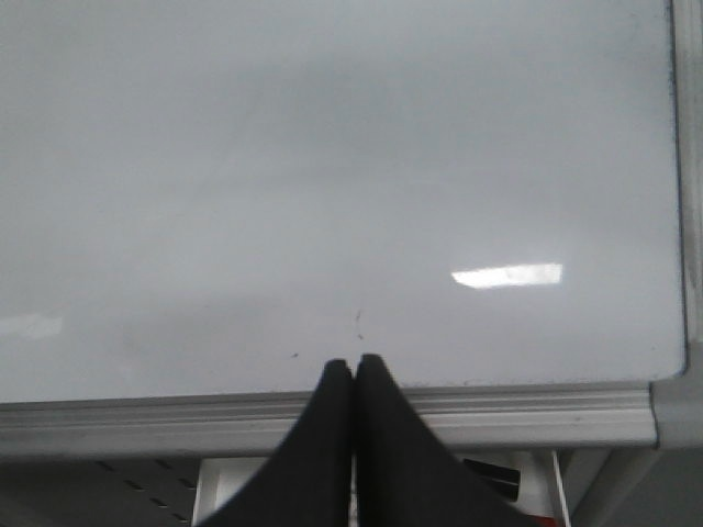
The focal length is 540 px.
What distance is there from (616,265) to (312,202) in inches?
3.70

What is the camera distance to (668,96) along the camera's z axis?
0.157 meters

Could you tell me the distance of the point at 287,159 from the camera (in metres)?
0.172

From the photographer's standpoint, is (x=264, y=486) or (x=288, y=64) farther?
(x=288, y=64)

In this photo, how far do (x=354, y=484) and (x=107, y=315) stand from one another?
0.384ft

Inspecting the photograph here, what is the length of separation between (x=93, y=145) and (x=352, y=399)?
0.439 feet

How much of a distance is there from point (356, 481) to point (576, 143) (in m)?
0.117

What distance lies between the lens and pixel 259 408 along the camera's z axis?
17.4 centimetres

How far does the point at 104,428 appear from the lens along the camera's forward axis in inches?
7.03

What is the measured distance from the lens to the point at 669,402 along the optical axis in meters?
0.157

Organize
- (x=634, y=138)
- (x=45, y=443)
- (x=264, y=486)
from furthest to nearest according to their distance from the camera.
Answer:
(x=45, y=443)
(x=634, y=138)
(x=264, y=486)

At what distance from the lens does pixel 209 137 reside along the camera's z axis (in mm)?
173

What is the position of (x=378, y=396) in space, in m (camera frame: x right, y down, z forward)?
(0.004, 0.025, 0.094)

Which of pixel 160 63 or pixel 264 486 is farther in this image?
pixel 160 63

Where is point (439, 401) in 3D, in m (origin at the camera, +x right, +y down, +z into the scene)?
(0.026, 0.046, 0.166)

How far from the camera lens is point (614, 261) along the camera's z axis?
161 millimetres

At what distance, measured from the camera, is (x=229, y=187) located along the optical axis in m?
0.174
